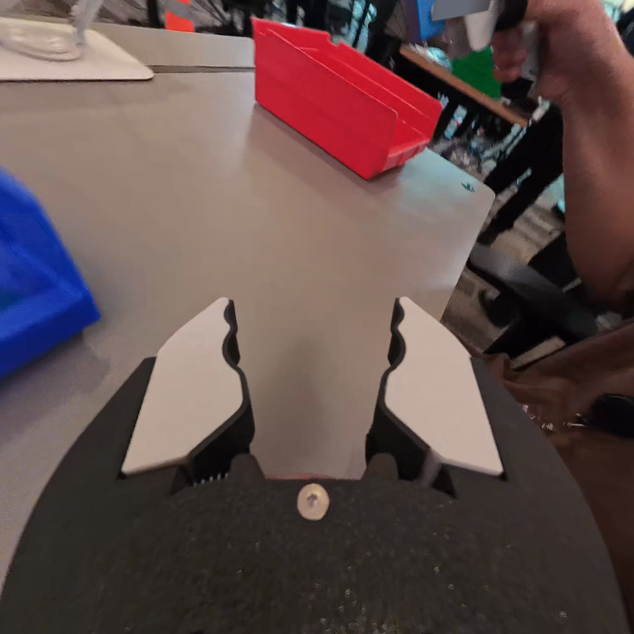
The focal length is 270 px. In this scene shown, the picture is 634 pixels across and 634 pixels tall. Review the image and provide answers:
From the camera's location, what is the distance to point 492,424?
0.219ft

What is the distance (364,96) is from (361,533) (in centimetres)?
47.7

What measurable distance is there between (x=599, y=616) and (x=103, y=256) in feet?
0.98

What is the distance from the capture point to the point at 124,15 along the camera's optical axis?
229.7cm

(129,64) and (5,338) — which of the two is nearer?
(5,338)

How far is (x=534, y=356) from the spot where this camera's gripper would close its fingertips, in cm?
160.0

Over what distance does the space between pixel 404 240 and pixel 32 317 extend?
38.1 centimetres

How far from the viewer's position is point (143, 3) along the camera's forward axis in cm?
260.0

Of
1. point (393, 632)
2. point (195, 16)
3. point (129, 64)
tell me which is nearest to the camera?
point (393, 632)

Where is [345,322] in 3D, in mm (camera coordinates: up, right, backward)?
(-6, 28, -262)

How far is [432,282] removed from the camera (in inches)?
13.65

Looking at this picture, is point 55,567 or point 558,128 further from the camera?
point 558,128

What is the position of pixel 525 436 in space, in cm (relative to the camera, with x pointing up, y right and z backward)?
(-2.9, 5.0, -6.4)

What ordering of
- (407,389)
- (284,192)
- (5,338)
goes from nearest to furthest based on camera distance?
(407,389), (5,338), (284,192)

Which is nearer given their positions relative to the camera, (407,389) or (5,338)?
(407,389)

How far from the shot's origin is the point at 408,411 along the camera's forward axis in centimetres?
7.0

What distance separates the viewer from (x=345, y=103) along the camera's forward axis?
1.284 feet

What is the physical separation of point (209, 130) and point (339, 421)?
0.43 m

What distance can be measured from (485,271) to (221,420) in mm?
448

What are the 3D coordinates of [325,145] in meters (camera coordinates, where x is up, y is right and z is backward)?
(0.293, 0.014, -0.453)

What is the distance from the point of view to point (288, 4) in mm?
2913

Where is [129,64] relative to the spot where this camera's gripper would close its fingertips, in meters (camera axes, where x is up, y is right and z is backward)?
(0.382, -0.289, -0.269)

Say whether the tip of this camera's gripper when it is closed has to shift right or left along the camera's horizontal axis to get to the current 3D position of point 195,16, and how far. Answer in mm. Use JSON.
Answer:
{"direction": "left", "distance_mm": 1274}

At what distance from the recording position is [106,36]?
0.45 meters

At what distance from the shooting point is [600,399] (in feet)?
0.75

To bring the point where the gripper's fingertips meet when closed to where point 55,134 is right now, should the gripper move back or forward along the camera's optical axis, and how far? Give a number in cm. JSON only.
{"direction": "forward", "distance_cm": 13.9}

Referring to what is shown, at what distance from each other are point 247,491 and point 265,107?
1.968ft
